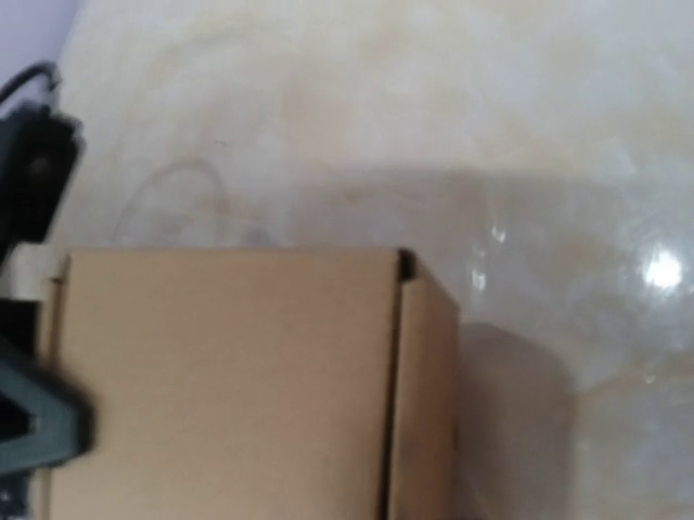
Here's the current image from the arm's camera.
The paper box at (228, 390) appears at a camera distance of 11.2cm.
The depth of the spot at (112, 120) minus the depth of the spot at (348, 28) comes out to 18.5cm.
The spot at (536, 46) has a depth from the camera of 19.1cm.
